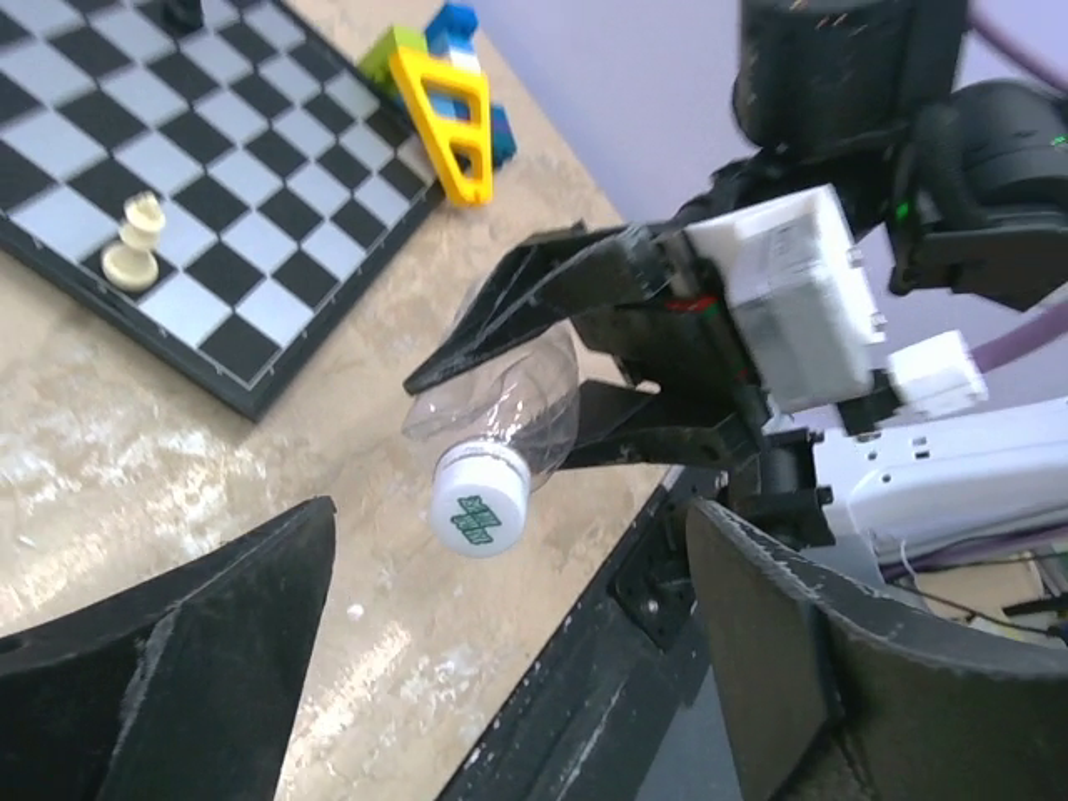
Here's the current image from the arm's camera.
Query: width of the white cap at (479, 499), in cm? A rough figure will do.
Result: 3 centimeters.
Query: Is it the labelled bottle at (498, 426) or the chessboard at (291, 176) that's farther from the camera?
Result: The chessboard.
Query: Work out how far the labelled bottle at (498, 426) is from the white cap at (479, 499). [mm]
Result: 33 millimeters.
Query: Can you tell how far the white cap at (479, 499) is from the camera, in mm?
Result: 192 millimeters.
